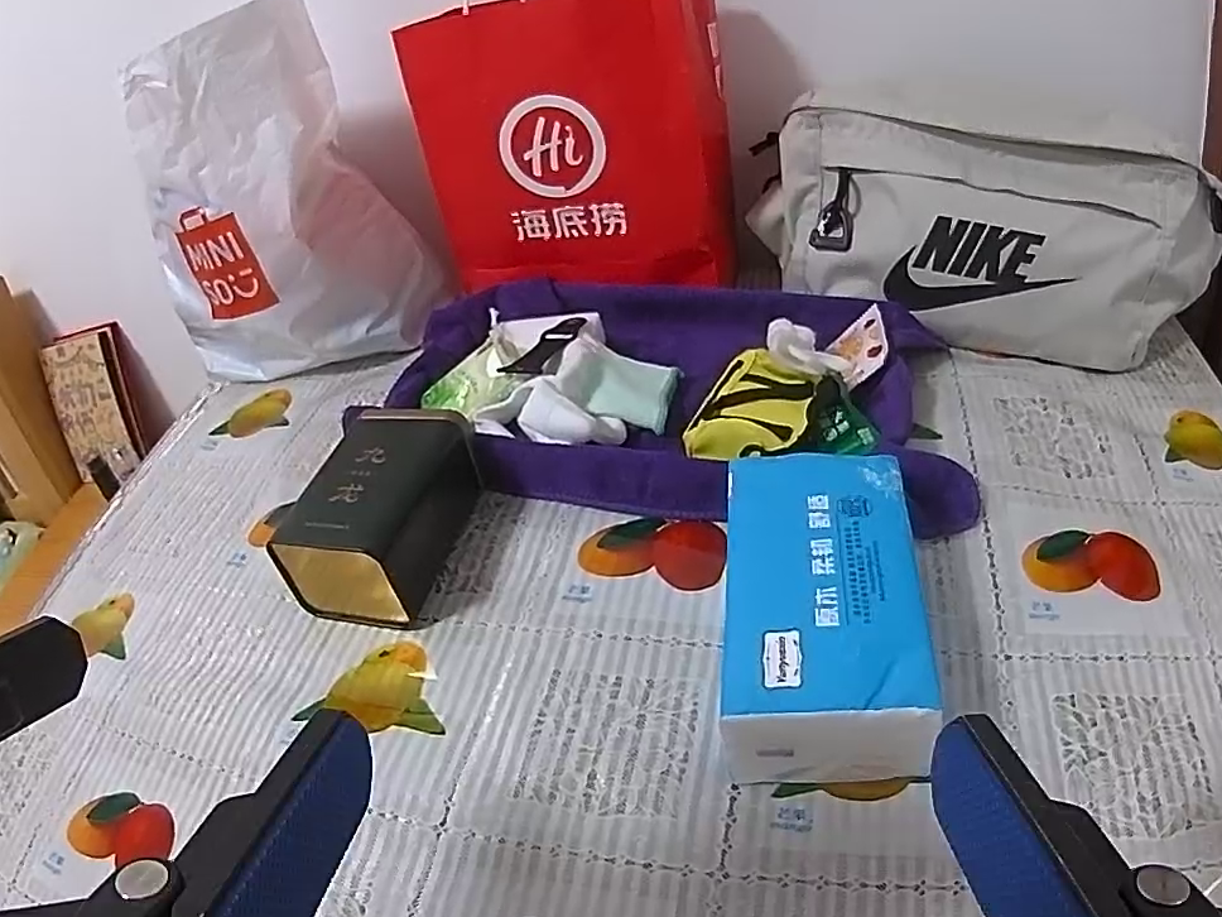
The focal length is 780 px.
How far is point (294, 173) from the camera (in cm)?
50.5
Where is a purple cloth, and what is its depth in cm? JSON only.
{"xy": [696, 331], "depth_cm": 58.9}
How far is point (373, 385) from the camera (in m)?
0.611
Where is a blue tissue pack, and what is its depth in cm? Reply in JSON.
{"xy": [828, 673], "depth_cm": 29.0}
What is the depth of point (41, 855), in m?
0.304
